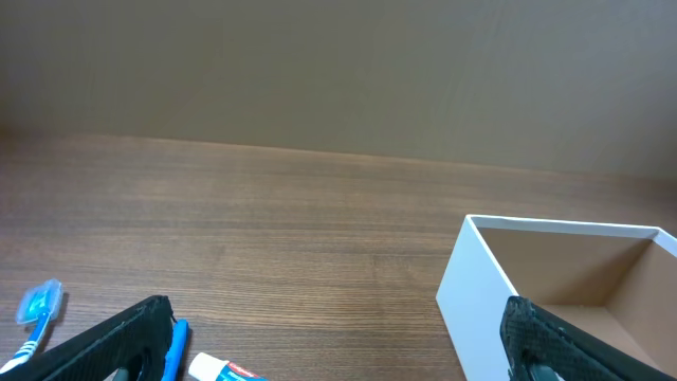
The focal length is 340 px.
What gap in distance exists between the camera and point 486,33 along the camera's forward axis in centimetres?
52.8

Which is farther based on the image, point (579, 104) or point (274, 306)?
point (579, 104)

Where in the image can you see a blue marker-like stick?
(175,344)

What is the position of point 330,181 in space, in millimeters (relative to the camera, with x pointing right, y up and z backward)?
(-13, 16, -530)

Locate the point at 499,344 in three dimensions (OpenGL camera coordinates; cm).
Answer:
(10.5, -10.0, -22.3)

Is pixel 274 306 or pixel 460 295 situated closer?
pixel 460 295

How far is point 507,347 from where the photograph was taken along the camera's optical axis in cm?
9.3

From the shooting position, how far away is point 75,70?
1.728 ft

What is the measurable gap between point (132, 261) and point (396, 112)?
444 millimetres

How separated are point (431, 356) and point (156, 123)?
0.547 meters

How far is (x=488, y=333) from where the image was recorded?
23.8cm

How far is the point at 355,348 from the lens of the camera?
0.283 m

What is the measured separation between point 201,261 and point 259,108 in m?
0.309

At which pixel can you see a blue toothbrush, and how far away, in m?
(37, 308), 0.267 m

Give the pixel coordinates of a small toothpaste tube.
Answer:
(217, 369)

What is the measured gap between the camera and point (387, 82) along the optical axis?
1.842 feet

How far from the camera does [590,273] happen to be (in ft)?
1.077

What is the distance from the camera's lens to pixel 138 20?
19.52 inches

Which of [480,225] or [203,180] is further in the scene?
[203,180]

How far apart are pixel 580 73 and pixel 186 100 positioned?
655mm
